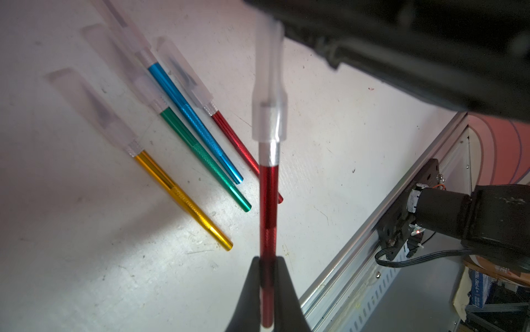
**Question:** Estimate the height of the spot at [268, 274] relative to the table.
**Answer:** Approximately 7.1 cm

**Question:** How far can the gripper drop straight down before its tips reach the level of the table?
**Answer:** Approximately 6.5 cm

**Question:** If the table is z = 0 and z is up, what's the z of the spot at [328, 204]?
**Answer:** Approximately 0.0 cm

